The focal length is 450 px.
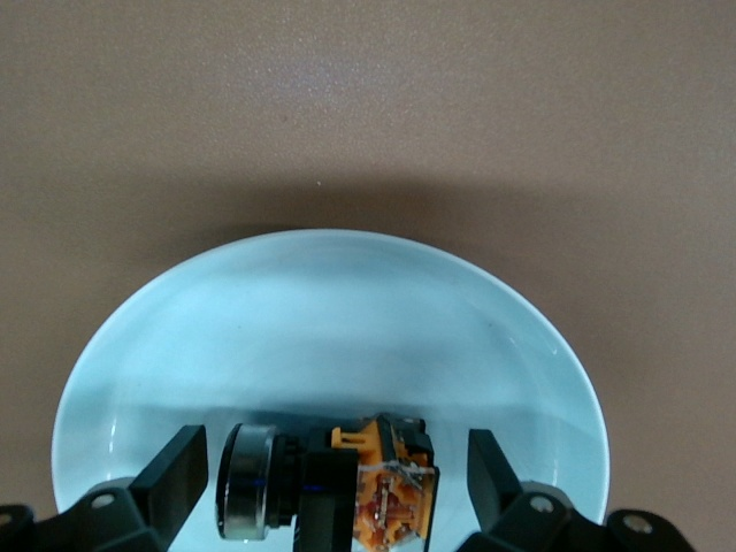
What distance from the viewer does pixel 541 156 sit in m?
0.138

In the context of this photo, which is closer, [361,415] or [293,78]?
[293,78]

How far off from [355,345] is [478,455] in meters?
0.052

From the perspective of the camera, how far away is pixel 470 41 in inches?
5.10

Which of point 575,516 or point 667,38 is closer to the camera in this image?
point 575,516

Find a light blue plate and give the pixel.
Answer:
(334, 323)

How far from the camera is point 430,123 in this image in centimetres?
13.6

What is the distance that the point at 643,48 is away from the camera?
130 millimetres

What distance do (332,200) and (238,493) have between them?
3.69 inches

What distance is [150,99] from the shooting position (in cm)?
13.3

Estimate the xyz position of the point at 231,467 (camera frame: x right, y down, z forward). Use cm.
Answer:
(-4.2, 5.8, 13.5)

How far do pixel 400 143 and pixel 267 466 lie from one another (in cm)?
10.8

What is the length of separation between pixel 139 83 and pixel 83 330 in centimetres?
8.5

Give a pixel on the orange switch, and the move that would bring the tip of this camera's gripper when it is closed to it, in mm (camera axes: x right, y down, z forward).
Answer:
(386, 497), offset (16, 7, -28)

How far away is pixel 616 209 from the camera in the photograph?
14.3 cm

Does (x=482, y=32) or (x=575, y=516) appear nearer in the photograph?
(x=575, y=516)

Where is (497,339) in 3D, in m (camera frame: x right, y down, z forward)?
(0.043, 0.021, 0.150)

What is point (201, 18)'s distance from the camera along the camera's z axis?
127 millimetres

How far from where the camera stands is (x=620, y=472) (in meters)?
0.168
